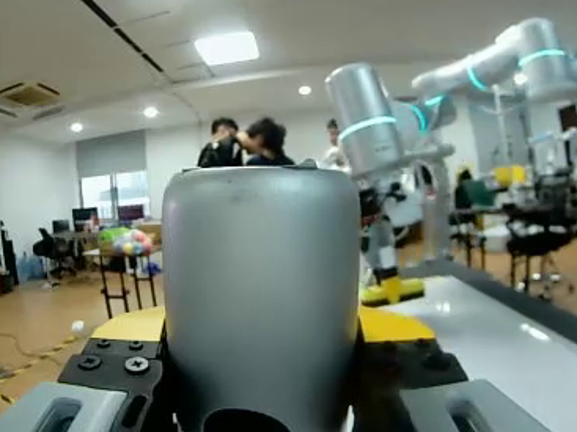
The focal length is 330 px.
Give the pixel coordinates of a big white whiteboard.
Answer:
(576, 407)

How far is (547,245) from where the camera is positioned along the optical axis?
190.4 cm

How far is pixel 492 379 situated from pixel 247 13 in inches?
119.51

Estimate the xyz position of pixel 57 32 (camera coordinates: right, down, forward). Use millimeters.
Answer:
(-2005, -1521, 2035)

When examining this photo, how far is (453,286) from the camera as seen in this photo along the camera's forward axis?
0.659 m

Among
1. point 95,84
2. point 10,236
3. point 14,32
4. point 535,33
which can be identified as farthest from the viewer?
point 10,236

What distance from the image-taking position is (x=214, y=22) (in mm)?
2592

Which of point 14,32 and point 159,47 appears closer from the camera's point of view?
point 14,32

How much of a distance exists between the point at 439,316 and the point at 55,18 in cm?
303.0

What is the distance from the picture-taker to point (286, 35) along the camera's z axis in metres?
3.039

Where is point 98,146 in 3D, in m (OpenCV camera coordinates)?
(-3.180, -1.073, 4.839)

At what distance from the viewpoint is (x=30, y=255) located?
4032 mm

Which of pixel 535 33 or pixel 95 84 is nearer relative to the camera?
pixel 535 33

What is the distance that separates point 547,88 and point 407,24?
3.091 m

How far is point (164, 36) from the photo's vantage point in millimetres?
2664

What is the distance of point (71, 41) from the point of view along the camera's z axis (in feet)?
7.398

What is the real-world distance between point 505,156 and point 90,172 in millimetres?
6604

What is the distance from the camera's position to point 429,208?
2.298 metres

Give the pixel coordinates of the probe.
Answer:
(261,250)
